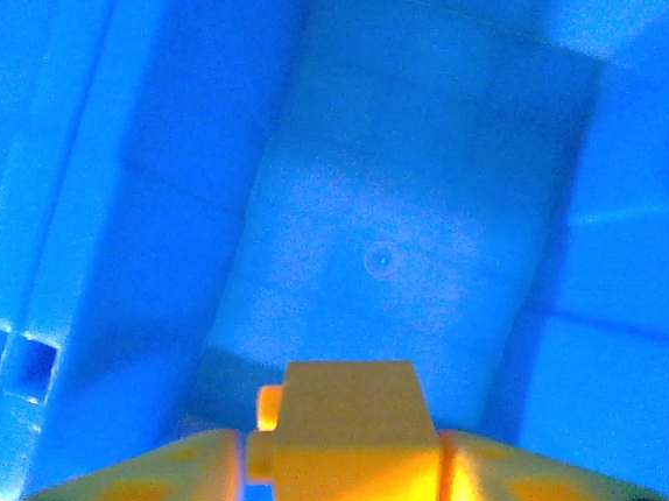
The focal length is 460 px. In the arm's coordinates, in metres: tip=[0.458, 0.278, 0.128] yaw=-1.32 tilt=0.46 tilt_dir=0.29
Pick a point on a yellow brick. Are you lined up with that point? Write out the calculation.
Yellow brick: at (349, 425)
Spot straight below the gripper: (336, 453)
Error right in the image ≈ 0.003 m
Error up in the image ≈ 0.008 m
Image right, in the arm's axes = (cos(yaw), sin(yaw)) = (cos(-1.32), sin(-1.32)) = (0.248, -0.969)
Image up, in the arm's axes = (-sin(yaw), cos(yaw)) = (0.969, 0.248)
Move = error right × image right + error up × image up = 0.003 × (0.248, -0.969) + 0.008 × (0.969, 0.248) = (0.008, -0.001) m
New position = tip + move = (0.458, 0.278) + (0.008, -0.001) = (0.466, 0.277) m
Length of the move = √(0.008² + (-0.001)²) = 0.008 m
Lined up (within 0.02 m)? 0.008 < 0.02, so yes
